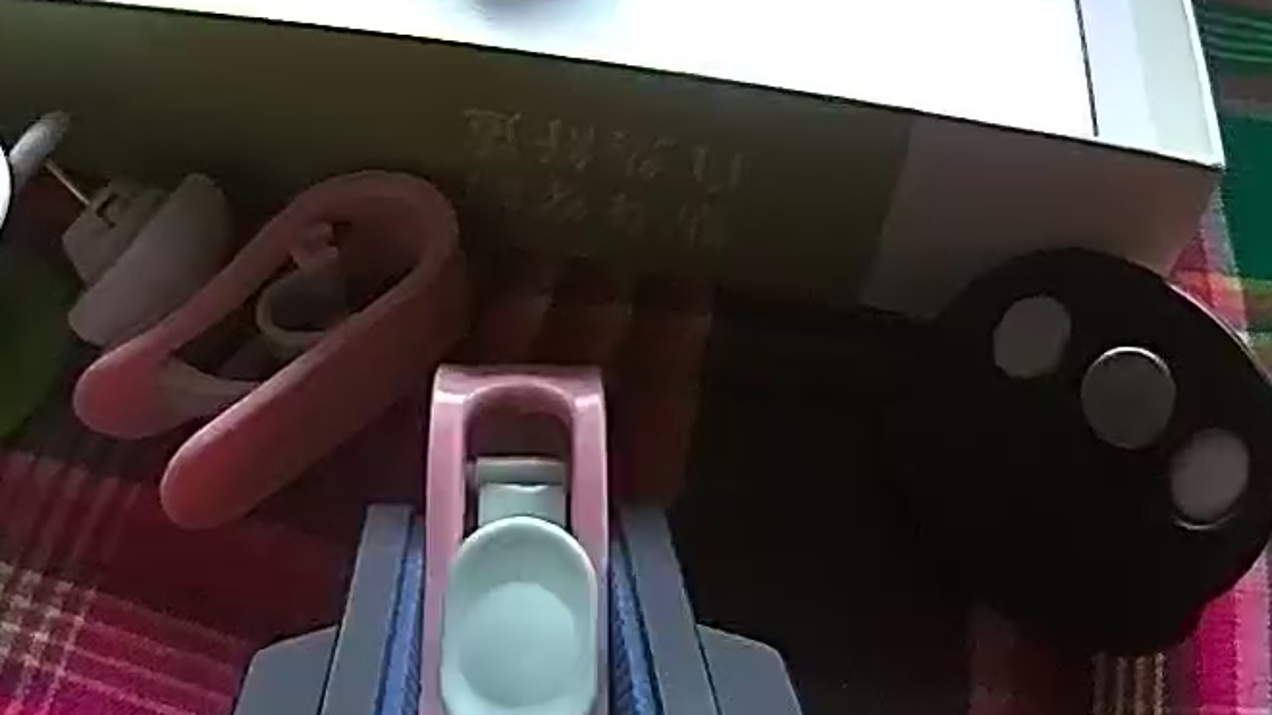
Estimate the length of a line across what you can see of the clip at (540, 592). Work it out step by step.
True size ≈ 1.7 cm
Endpoints: (424, 592), (604, 592)
Apparent size = 604 - 424 = 180 px
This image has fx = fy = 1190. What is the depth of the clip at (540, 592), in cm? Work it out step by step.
Depth = focal length × true size / apparent size = 1190 × 1.7 / 180 = 11.2 cm
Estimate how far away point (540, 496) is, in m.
0.11
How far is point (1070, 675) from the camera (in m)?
0.12
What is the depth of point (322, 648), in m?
0.10
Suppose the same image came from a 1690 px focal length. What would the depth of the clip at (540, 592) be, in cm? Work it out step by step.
Depth = focal length × true size / apparent size = 1690 × 1.7 / 180 = 16.0 cm
